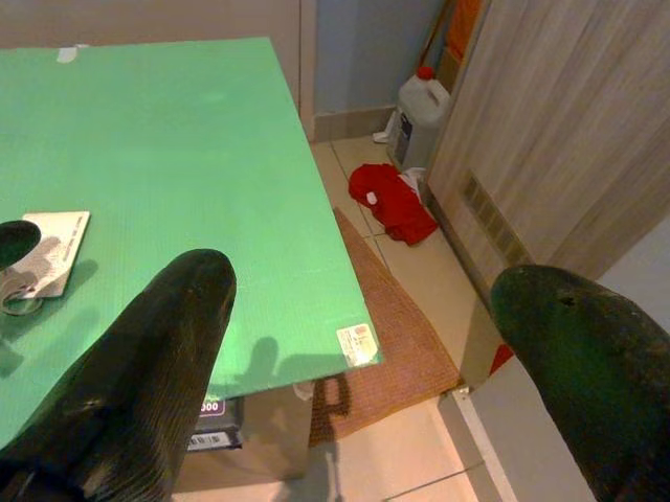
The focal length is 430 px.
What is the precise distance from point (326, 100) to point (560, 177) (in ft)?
2.180

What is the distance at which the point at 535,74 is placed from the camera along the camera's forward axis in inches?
25.78

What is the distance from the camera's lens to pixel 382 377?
86.6cm

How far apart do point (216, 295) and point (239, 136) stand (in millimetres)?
362

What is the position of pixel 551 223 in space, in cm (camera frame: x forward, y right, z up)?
(69.4, 36.0, 4.1)

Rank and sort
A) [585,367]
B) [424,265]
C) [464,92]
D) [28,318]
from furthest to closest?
1. [424,265]
2. [464,92]
3. [28,318]
4. [585,367]

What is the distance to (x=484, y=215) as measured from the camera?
33.74 inches

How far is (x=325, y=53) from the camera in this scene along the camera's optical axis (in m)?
1.027

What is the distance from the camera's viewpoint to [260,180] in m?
0.384

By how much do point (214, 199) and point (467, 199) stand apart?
2.170ft

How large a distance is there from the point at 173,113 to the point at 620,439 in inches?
18.24

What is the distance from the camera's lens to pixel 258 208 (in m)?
0.363

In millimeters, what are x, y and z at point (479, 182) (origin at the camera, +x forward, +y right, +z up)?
(845, 295, 132)

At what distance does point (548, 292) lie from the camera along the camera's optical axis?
0.275 feet

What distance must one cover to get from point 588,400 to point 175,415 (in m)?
0.068

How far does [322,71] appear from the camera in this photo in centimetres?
106.0

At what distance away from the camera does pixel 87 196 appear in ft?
1.165

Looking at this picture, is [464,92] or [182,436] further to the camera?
[464,92]

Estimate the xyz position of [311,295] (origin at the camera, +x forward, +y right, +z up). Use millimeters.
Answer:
(315, -16, -35)

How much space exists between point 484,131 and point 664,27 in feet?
1.100

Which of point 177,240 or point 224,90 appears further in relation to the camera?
point 224,90

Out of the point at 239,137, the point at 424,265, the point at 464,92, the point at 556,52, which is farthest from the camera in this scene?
the point at 424,265

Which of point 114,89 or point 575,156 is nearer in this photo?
point 114,89
